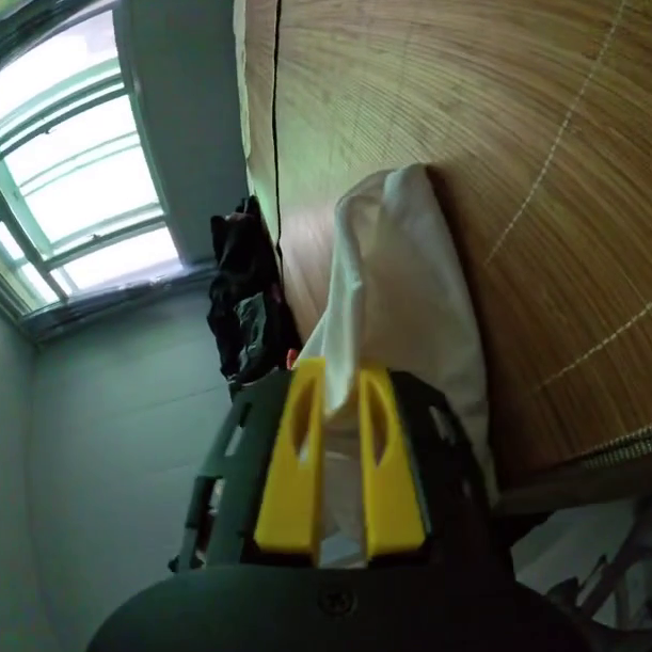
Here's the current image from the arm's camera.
- range to the surface at (x=146, y=454): 8.1 ft
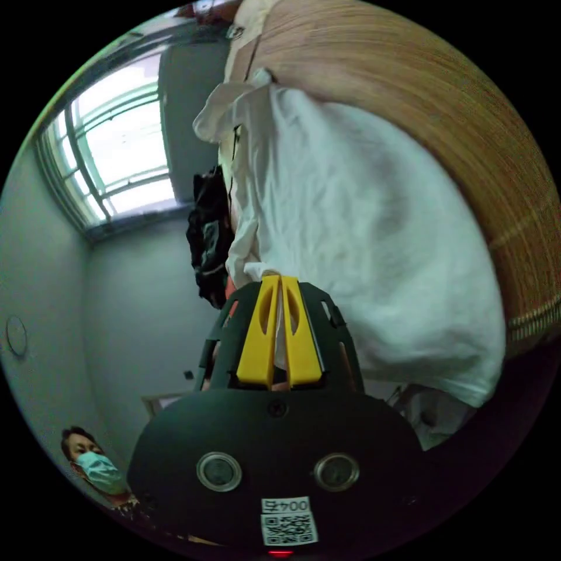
- range to the surface at (x=356, y=322): 0.6 ft
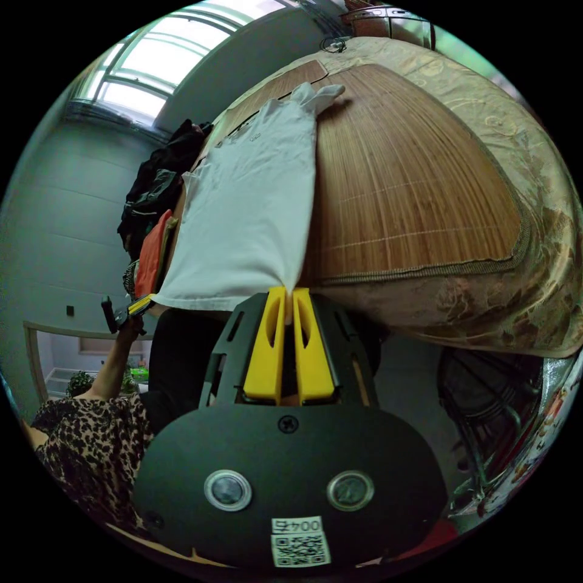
- range to the surface at (x=323, y=167): 0.9 ft
